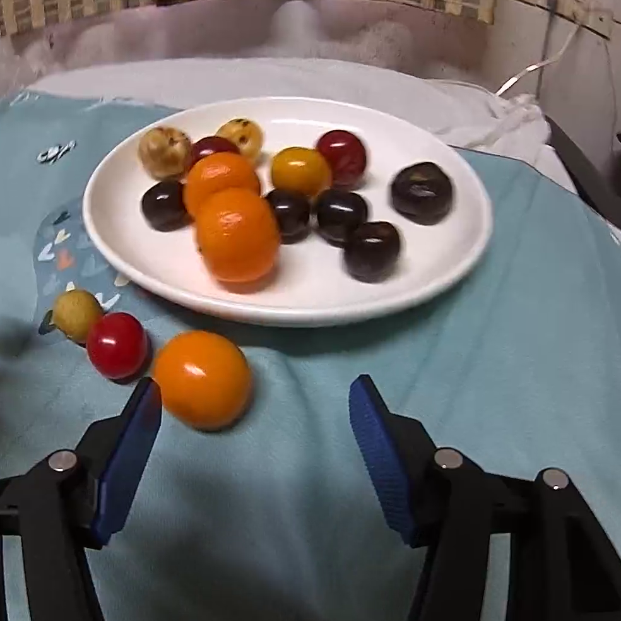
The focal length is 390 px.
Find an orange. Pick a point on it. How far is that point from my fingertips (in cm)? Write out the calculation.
Where the fingertips would meet: pixel (260, 392), depth ≈ 12.9 cm
Orange: pixel (204, 388), depth ≈ 13.6 cm
Forward = object depth − fingertip depth = 13.6 − 12.9 = 0.7 cm
Right of the fingertips ≈ -2.0 cm
Down from the fingertips ≈ 0.1 cm
Total distance = √(forward² + right² + down²) = √(0.7² + (-2.0)² + 0.1²) = 2.1 cm
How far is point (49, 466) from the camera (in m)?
0.067
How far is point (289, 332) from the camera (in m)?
0.183
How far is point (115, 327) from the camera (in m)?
0.164
